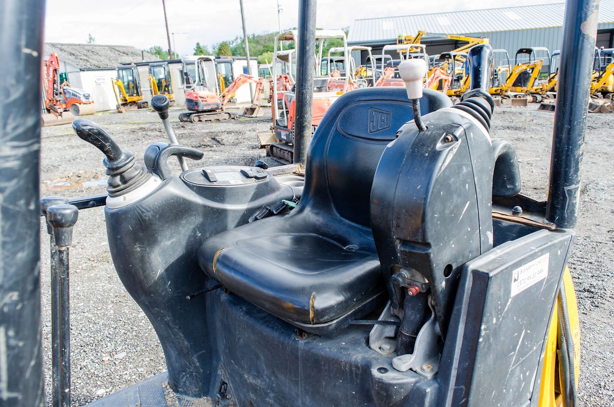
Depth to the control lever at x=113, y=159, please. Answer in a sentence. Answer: The camera depth at the control lever at x=113, y=159 is 1.39 m.
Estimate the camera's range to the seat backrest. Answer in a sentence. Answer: The camera is separated from the seat backrest by 1.61 m.
